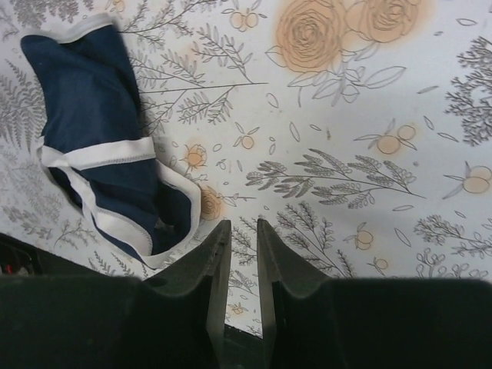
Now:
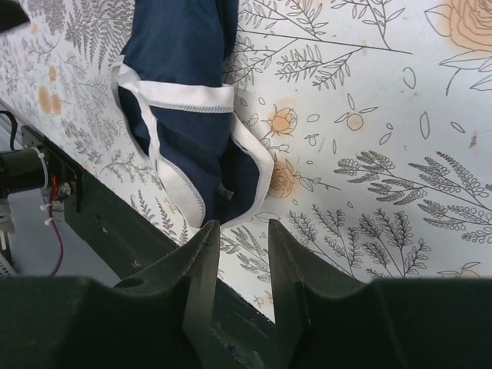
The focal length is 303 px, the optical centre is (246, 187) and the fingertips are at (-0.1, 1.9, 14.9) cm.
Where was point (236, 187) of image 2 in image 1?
[174, 221]
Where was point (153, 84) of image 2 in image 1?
[79, 151]
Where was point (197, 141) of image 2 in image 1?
[130, 187]
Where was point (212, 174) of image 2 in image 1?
[150, 213]
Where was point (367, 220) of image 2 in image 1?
[282, 216]
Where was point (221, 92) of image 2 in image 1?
[142, 142]
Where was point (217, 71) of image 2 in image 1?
[134, 128]
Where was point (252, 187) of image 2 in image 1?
[187, 215]
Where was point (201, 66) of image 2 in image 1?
[120, 125]
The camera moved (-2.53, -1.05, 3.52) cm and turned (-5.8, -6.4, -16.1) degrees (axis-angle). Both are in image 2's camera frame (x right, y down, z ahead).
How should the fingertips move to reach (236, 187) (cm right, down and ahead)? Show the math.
Match in image 1: (174, 221)
Lens distortion: small
Without the rotation = (174, 221) rotated by (5.8, 6.4, 16.1) degrees = (207, 174)
Parallax in x = 207 - 236 = -29 px
Pixels from centre = 207 - 246 = -39 px
Depth = (focal length * move right - pixels from centre * move ahead) / parallax = (303 * (-2.53) - (-39) * 3.52) / (-29) = (-766.59 - (-137.28)) / (-29) = -629.31 / (-29) = 21.7 cm
Right of the camera = (x - centre x) * depth / focal length = (236 - 246) * 21.7 / 303 = -0.7 cm
Down from the camera = (y - centre y) * depth / focal length = (187 - 187) * 21.7 / 303 = 0.0 cm
From the fingertips = (right, down, depth) - fingertips = (-0.7, 0.0, 21.7) - (-0.1, 1.9, 14.9) = (-0.6, -1.9, 6.8) cm
Would the fingertips close on that exact spot? no
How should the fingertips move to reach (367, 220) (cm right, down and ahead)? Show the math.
Match in image 1: (282, 216)
Lens distortion: small
Without the rotation = (282, 216) rotated by (5.8, 6.4, 16.1) degrees = (311, 200)
Parallax in x = 311 - 367 = -56 px
Pixels from centre = 311 - 246 = 65 px
Depth = (focal length * move right - pixels from centre * move ahead) / parallax = (303 * (-2.53) - 65 * 3.52) / (-56) = (-766.59 - 228.8) / (-56) = -995.39 / (-56) = 17.8 cm
Right of the camera = (x - centre x) * depth / focal length = (367 - 246) * 17.8 / 303 = 7.1 cm
Down from the camera = (y - centre y) * depth / focal length = (220 - 187) * 17.8 / 303 = 1.9 cm
From the fingertips = (right, down, depth) - fingertips = (7.1, 1.9, 17.8) - (-0.1, 1.9, 14.9) = (7.2, 0.0, 2.9) cm
Would the fingertips close on that exact spot? no
